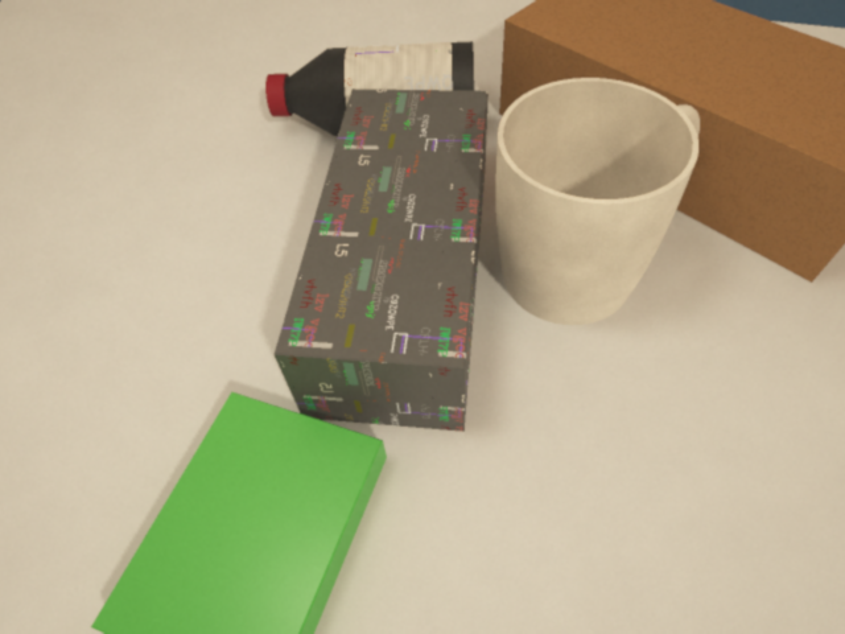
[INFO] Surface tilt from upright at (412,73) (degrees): 55
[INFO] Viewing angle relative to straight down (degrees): 36
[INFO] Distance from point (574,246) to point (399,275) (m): 0.085
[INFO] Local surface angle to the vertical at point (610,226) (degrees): 1
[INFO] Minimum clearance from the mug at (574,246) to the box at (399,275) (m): 0.009
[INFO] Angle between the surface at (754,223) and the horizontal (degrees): 90
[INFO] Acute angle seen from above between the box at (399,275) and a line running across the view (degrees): 84
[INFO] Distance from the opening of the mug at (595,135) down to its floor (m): 0.095
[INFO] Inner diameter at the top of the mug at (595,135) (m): 0.088
